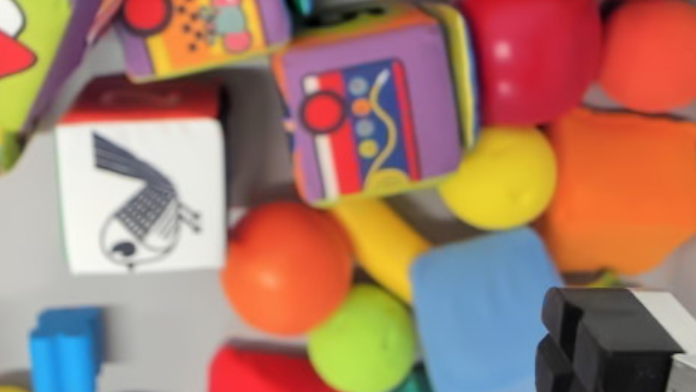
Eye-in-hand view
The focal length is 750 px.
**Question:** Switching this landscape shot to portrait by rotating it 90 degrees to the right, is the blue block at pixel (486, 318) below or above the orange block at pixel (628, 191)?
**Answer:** above

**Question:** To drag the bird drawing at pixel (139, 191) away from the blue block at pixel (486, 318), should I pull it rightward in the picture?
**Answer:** no

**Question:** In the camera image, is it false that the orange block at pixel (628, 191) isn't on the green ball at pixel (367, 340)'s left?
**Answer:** no

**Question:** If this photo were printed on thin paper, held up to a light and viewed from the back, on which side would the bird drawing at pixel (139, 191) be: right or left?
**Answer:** right

